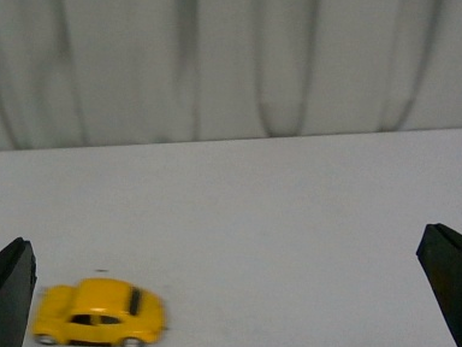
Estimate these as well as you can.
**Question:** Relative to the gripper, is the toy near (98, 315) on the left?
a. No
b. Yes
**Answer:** b

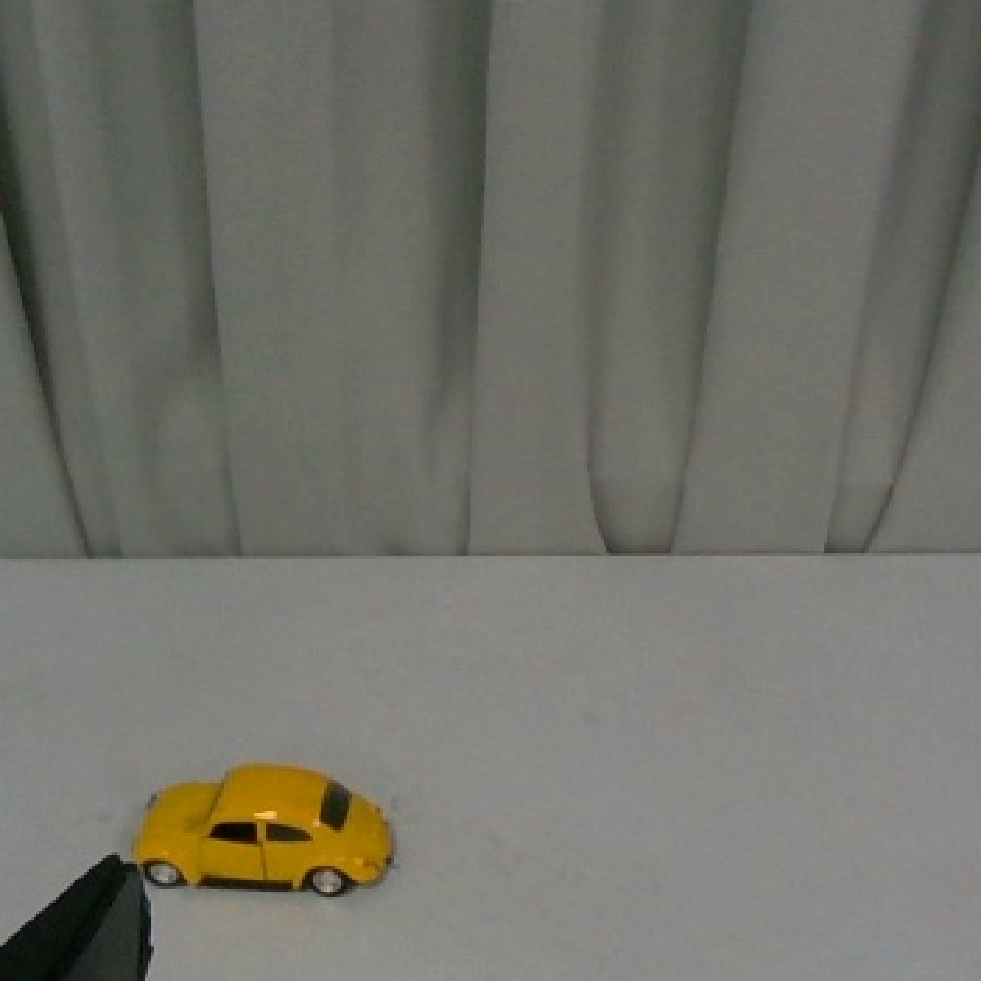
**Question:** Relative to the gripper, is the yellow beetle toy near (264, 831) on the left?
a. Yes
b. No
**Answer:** a

